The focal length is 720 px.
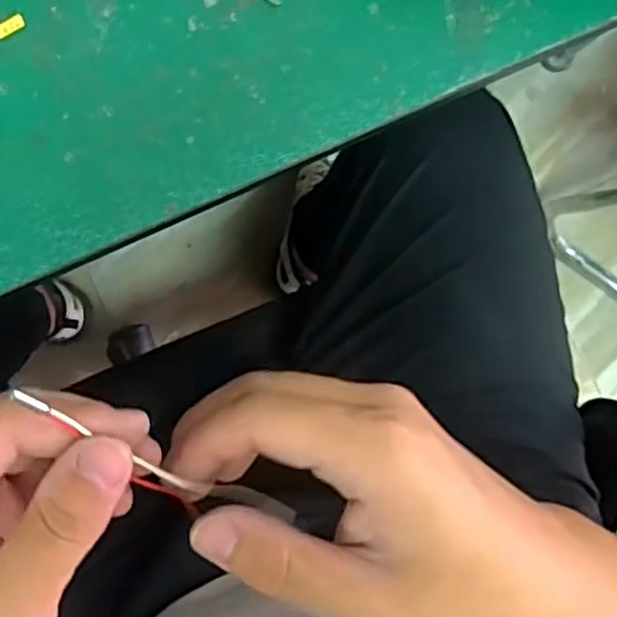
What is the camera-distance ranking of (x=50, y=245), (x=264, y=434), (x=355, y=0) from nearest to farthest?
(x=264, y=434)
(x=50, y=245)
(x=355, y=0)

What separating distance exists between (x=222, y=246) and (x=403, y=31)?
2.501 ft

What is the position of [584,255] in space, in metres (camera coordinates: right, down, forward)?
(0.396, -0.084, 1.178)

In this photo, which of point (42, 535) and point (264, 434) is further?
point (264, 434)

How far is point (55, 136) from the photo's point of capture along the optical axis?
0.285 metres

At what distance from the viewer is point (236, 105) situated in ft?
0.996

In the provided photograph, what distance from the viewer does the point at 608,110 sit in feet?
4.066

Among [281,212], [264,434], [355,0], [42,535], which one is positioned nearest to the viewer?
[42,535]

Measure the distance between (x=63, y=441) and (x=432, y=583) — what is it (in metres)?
0.121

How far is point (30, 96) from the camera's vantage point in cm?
28.4

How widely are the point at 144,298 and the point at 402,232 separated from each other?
0.606m

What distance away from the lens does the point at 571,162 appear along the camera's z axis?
4.054 feet

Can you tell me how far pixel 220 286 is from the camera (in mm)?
1075

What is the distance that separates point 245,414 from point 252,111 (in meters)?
0.136

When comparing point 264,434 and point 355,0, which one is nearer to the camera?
point 264,434

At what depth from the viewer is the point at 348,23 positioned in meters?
0.315

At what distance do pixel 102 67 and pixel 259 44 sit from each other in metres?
0.069

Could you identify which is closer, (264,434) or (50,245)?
(264,434)

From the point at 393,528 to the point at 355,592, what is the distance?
0.024 meters

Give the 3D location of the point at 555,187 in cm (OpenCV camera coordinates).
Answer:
(38.1, -19.9, 124.6)

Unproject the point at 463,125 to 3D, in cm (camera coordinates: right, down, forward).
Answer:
(10.5, -13.2, 53.7)

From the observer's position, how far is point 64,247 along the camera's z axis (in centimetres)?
28.6

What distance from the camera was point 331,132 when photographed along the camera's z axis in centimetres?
31.1
